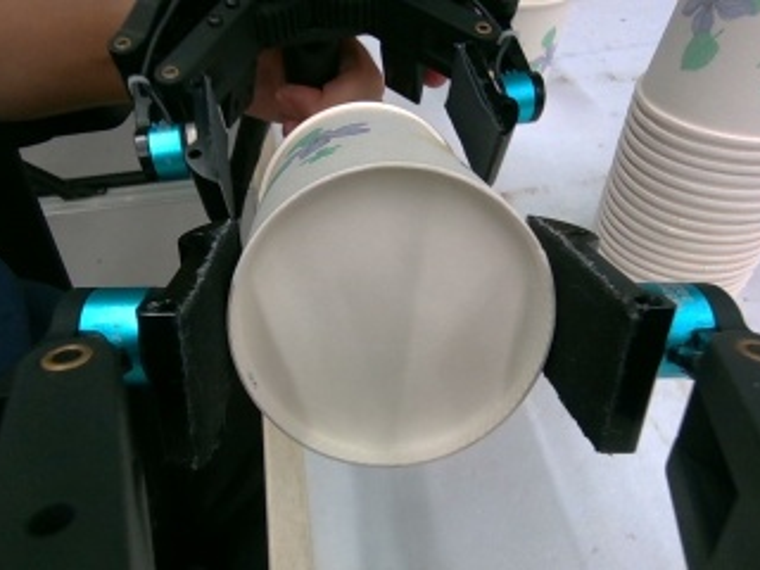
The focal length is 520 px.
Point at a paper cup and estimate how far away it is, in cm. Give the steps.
Location: (393, 309)
Endpoints: (265, 409), (485, 189)
Size in the image = √((485 - 265)² + (409 - 189)²) = 311 px
Physical size ≈ 5.3 cm
Depth = focal length · physical size / size in the image = 520 · 5.3 / 311 = 8.9 cm
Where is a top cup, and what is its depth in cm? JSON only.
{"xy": [746, 74], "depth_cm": 17.0}
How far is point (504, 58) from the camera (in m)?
0.154
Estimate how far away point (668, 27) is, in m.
0.192
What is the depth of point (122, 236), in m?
1.317
